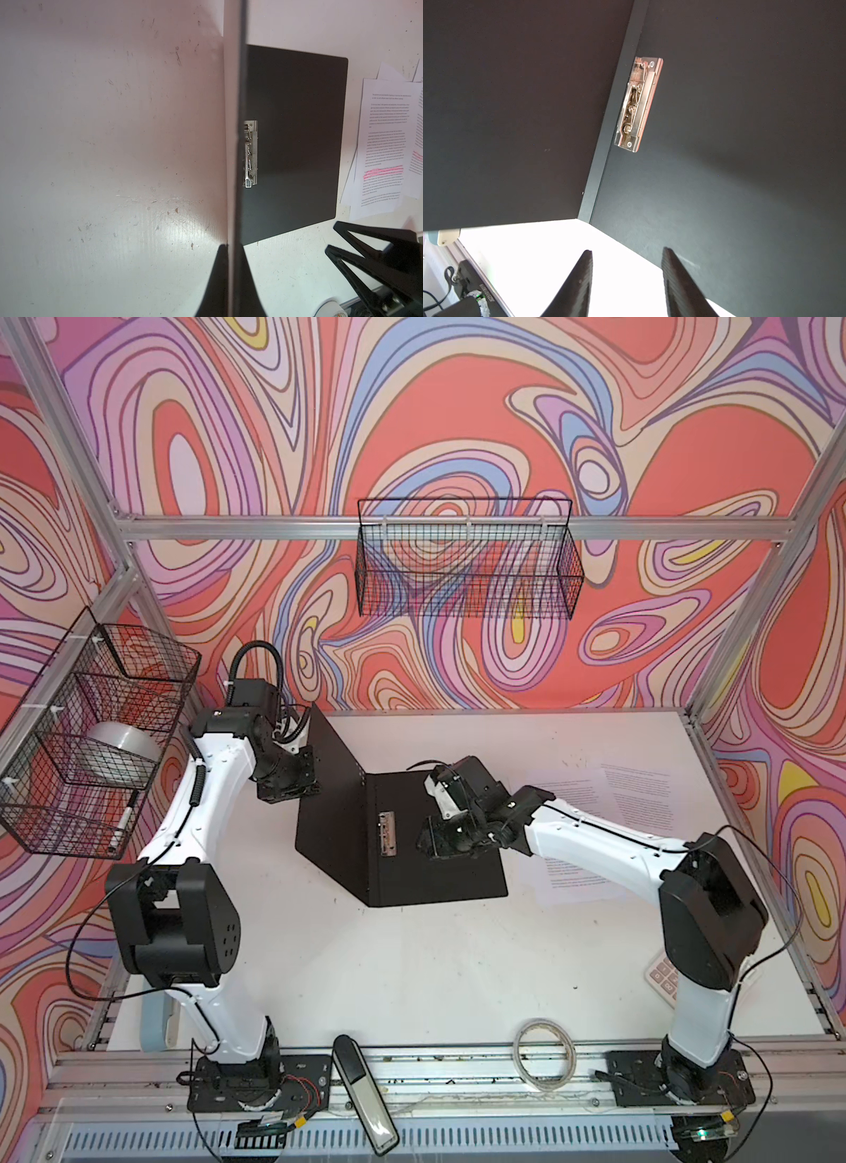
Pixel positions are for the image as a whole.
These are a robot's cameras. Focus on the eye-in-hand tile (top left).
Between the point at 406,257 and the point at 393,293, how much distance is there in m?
0.056

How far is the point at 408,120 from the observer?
1.297ft

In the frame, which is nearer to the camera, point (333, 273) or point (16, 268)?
point (16, 268)

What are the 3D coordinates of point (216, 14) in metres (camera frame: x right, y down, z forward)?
(0.008, -0.183, 0.240)

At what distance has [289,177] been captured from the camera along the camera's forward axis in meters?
0.317

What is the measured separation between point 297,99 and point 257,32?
118mm

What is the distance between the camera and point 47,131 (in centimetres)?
21.2

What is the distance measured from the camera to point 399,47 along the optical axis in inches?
13.74

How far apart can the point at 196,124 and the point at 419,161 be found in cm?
62.0

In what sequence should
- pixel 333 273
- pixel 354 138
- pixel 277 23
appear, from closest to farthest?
1. pixel 277 23
2. pixel 354 138
3. pixel 333 273

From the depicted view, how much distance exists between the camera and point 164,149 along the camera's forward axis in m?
0.249

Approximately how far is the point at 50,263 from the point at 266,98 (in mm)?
356

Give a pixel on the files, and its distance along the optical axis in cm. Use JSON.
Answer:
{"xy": [383, 142], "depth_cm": 38.1}

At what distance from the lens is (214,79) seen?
25.2 centimetres

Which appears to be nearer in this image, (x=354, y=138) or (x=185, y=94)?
(x=185, y=94)

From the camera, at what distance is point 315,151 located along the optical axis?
1.068 feet

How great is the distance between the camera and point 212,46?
0.245 metres

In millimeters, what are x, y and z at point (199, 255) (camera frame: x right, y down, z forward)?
(-19, 146, 291)
